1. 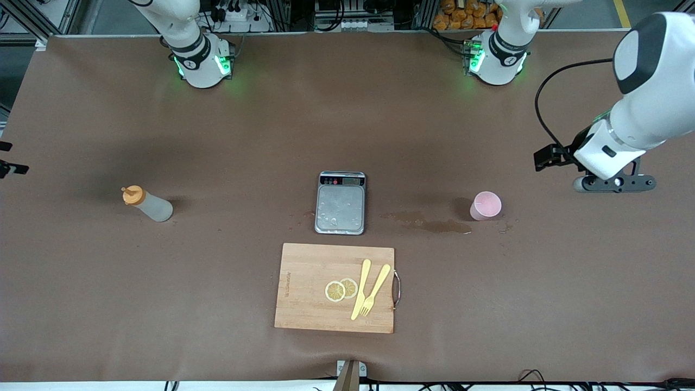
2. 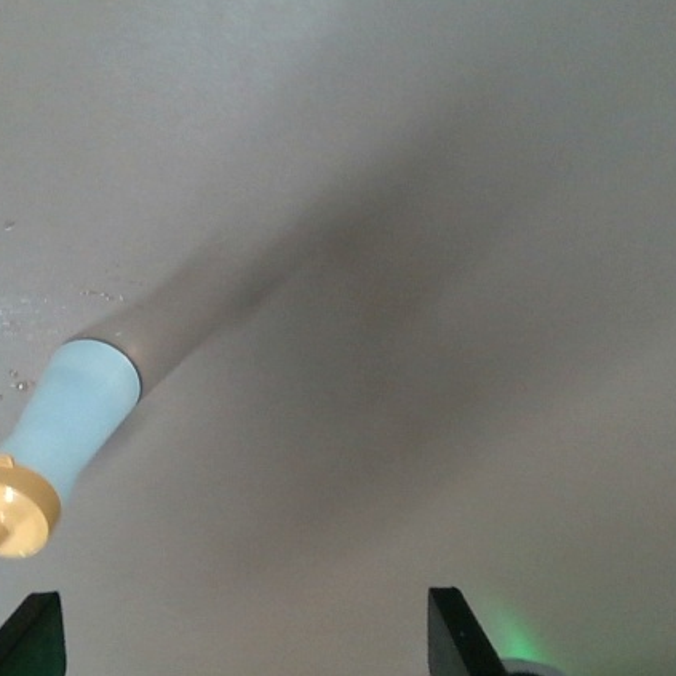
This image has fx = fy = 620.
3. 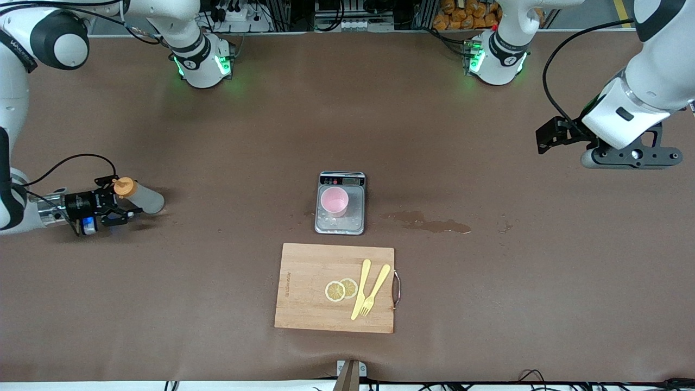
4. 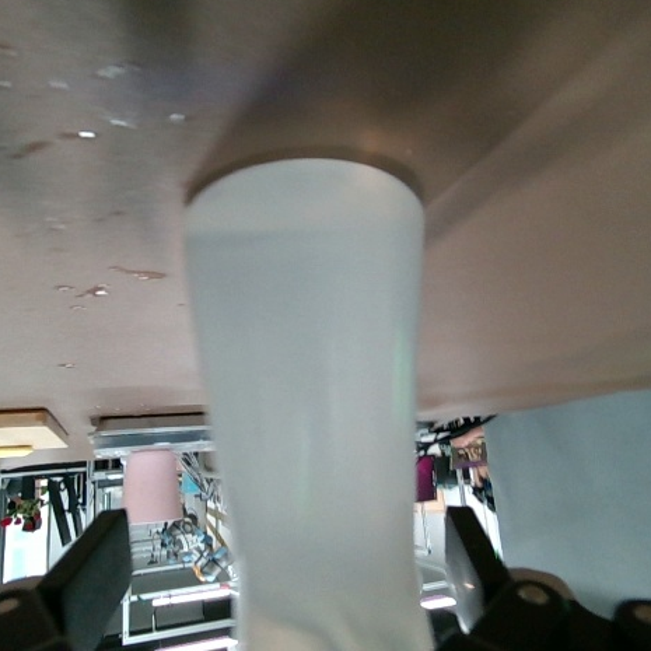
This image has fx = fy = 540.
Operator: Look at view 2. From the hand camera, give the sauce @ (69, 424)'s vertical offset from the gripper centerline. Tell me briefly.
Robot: A correction of 0.6 cm up.
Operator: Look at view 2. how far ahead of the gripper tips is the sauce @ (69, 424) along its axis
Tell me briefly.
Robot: About 20.2 cm.
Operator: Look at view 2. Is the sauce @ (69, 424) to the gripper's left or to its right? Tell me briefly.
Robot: My answer: left.
